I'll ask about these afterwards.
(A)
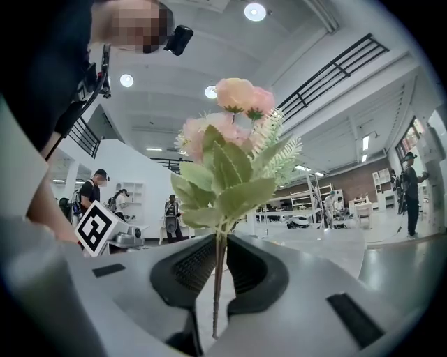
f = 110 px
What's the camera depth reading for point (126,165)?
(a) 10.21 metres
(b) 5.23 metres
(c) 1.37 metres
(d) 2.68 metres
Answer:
(d)
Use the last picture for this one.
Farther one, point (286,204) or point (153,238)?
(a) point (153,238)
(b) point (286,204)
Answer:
(b)
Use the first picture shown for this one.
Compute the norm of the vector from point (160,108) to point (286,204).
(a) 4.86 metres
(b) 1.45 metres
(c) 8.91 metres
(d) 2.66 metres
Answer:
(c)
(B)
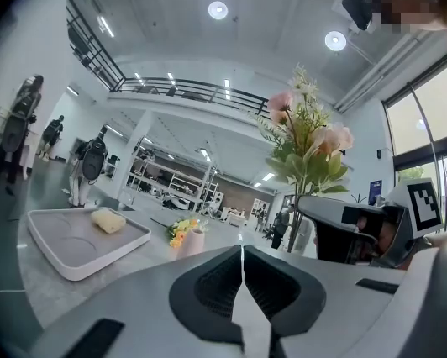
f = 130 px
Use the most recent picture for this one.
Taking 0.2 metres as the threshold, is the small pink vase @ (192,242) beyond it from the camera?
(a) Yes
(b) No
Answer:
(a)
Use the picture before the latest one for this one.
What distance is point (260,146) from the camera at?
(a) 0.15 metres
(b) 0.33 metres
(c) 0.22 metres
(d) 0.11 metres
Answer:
(d)
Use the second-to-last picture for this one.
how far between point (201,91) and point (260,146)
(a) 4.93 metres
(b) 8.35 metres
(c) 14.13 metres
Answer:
(a)
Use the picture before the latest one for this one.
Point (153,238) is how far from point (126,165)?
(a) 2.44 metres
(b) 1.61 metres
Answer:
(a)
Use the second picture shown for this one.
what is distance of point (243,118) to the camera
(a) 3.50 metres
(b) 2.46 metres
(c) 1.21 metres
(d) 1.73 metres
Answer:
(b)
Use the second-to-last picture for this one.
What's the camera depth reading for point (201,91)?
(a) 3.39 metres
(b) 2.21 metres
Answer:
(a)
